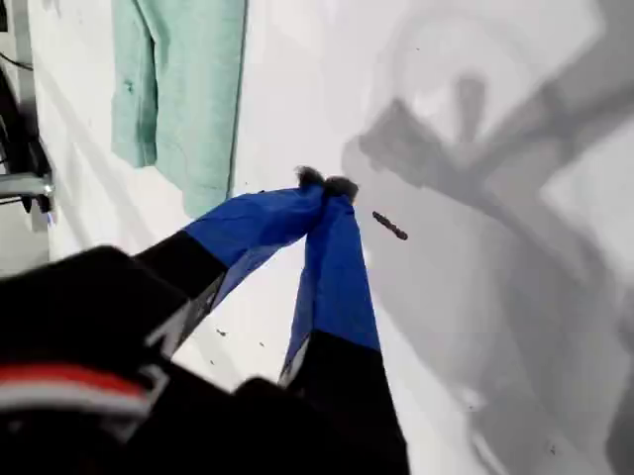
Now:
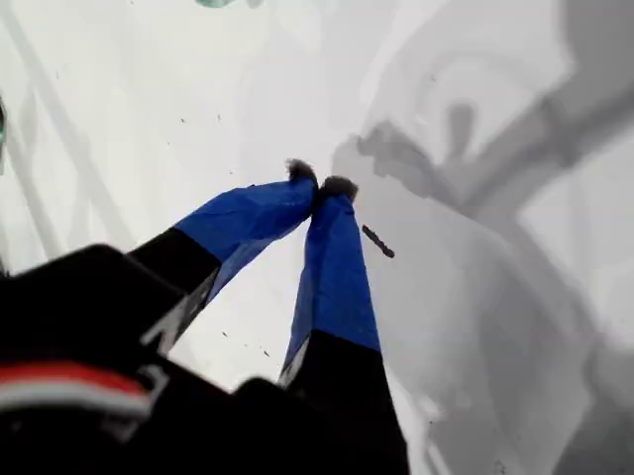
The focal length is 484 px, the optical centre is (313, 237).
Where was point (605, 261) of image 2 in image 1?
[616, 202]
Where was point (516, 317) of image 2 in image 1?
[536, 279]
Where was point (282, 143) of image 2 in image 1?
[288, 146]
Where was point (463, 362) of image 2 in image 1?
[490, 337]
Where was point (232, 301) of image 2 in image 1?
[265, 312]
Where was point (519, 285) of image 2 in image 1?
[533, 245]
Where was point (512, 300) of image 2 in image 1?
[529, 262]
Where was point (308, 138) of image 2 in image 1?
[310, 135]
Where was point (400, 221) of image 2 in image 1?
[407, 200]
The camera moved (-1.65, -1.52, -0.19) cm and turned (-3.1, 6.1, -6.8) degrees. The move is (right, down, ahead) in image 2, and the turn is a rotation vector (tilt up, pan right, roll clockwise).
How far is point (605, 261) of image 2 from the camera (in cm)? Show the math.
In image 1: (616, 202)
Lens distortion: small
Without the rotation = (616, 202) rotated by (3.1, -6.1, 6.8) degrees = (553, 210)
Parallax in x = 553 − 605 = -52 px
Pixels from centre = 553 − 313 = 240 px
Depth = (focal length × move right − pixels from centre × move ahead) ÷ parallax = (484 × (-1.65) − 240 × (-0.19)) ÷ (-52) = (-798.6 − (-45.6)) ÷ (-52) = -753 ÷ (-52) = 14.5 cm
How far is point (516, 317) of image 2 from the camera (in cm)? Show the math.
In image 1: (536, 279)
Lens distortion: small
Without the rotation = (536, 279) rotated by (3.1, -6.1, 6.8) degrees = (471, 274)
Parallax in x = 471 − 516 = -45 px
Pixels from centre = 471 − 313 = 158 px
Depth = (focal length × move right − pixels from centre × move ahead) ÷ parallax = (484 × (-1.65) − 158 × (-0.19)) ÷ (-45) = (-798.6 − (-30.02)) ÷ (-45) = -768.58 ÷ (-45) = 17.1 cm
